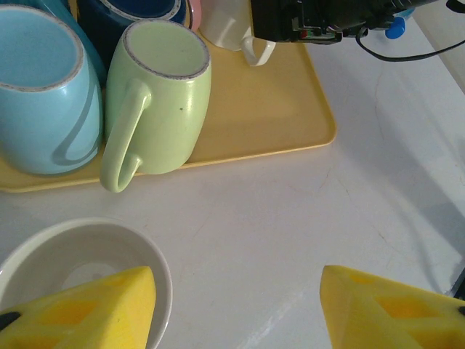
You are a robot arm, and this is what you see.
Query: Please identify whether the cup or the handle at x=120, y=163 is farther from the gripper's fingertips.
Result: cup
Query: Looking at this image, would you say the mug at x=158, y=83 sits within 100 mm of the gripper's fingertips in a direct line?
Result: no
